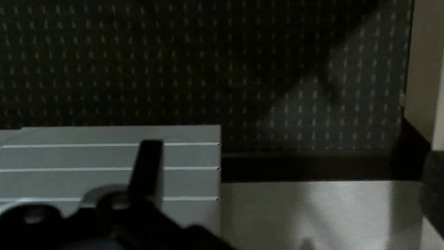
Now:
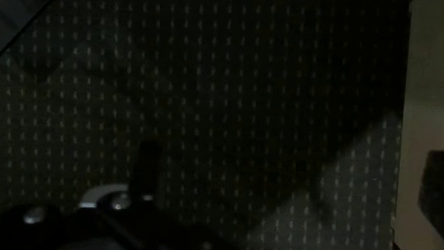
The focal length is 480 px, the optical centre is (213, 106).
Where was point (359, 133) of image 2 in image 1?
[369, 11]
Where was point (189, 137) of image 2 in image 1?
[193, 29]
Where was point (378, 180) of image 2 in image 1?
[388, 58]
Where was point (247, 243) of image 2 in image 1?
[256, 131]
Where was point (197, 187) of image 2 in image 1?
[205, 79]
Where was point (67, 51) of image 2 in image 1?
out of view
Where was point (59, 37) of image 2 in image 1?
out of view
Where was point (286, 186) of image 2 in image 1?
[295, 72]
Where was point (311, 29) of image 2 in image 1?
out of view
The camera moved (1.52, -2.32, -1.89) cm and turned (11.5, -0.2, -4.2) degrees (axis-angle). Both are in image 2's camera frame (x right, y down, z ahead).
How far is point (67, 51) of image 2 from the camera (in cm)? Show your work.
In image 1: out of view, so can't triangulate
Depth by eye: about 87.2 cm
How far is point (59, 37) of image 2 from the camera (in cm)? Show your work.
In image 1: out of view, so can't triangulate
Depth by eye: about 87.0 cm
